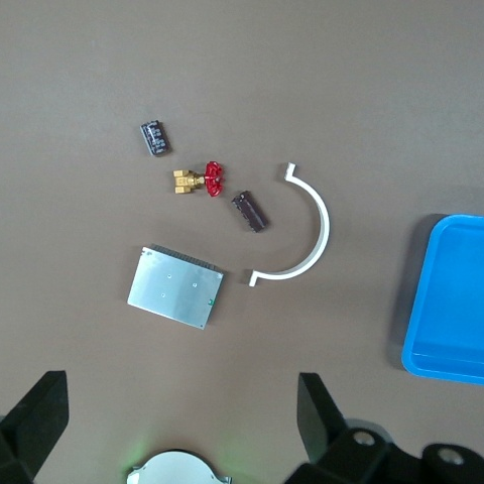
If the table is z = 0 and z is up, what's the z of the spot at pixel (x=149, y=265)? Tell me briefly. It's 3.8 centimetres up.
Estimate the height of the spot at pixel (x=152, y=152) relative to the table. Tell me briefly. It's 2.1 centimetres up.
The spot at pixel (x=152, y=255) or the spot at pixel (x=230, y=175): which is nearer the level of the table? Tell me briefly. The spot at pixel (x=230, y=175) is lower.
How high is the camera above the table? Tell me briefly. It's 61.7 centimetres up.
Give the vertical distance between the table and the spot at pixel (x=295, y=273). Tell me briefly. Its height is 2.4 centimetres.
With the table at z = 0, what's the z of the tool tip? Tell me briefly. I'd estimate 47.1 centimetres.
